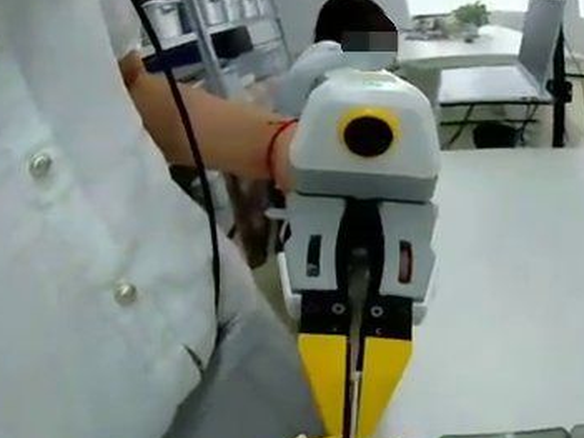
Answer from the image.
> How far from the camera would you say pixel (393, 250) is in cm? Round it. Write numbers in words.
Seventeen centimetres.
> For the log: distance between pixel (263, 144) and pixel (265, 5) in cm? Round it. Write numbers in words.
Three hundred thirty-four centimetres.
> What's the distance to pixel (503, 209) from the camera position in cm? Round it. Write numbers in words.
Fifty centimetres.
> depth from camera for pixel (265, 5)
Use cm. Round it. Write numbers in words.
Two hundred ninety-four centimetres.
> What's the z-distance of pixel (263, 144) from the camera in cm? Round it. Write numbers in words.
Twenty-nine centimetres.
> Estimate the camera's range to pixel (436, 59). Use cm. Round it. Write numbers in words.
One hundred eighty centimetres.
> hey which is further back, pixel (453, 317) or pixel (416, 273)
Pixel (453, 317).
